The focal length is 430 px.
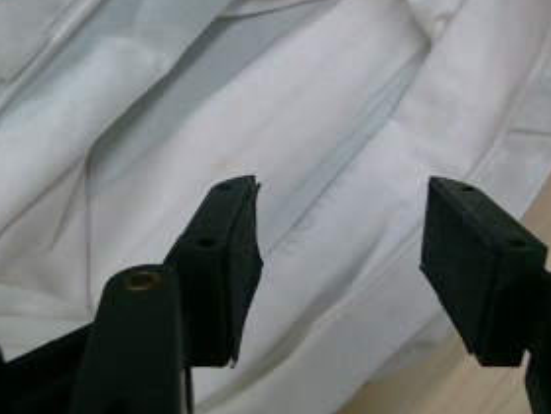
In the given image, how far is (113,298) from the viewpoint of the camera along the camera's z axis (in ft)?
0.235

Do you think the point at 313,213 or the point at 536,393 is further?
the point at 313,213

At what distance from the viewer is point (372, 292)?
0.498 feet

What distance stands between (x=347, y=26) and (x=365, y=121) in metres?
0.064

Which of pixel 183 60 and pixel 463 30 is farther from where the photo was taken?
pixel 183 60

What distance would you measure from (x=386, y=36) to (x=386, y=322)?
16.0 cm

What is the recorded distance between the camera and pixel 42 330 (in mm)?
166

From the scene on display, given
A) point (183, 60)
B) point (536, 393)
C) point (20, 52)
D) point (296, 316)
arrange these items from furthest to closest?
point (183, 60)
point (20, 52)
point (296, 316)
point (536, 393)

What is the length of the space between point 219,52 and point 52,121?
9.9 cm

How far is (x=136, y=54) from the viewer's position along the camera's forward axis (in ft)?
0.656

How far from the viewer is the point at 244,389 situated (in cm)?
14.7

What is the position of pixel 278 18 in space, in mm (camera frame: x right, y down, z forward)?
(2, -106, 243)

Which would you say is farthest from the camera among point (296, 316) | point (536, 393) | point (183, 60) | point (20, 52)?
point (183, 60)

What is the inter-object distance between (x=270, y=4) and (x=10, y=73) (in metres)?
0.136

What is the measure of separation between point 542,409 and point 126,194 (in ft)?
0.625

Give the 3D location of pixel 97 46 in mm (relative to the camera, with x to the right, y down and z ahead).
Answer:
(-76, -69, 191)

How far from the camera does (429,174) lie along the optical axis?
17.9 cm

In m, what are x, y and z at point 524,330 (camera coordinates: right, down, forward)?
(0.047, 0.023, 0.076)

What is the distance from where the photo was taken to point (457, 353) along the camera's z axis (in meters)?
0.173

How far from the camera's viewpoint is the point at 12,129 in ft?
0.571

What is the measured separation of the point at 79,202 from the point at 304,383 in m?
0.137

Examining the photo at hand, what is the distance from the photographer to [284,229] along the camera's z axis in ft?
0.644
